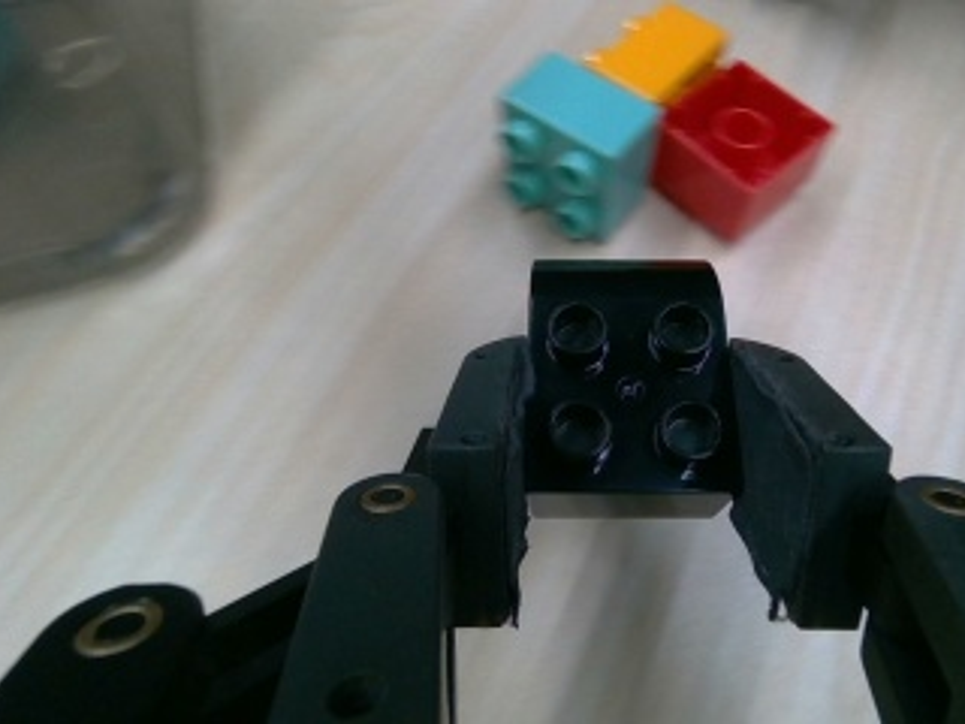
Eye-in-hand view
If this image were projected onto a thin screen and watched from behind the screen, would the teal brick near column 580, row 125 appear to the right or left of the red block near column 743, row 137? right
Which side of the red block near column 743, row 137 is the inner side, facing the teal brick near column 580, row 125, in the image, left or right? left
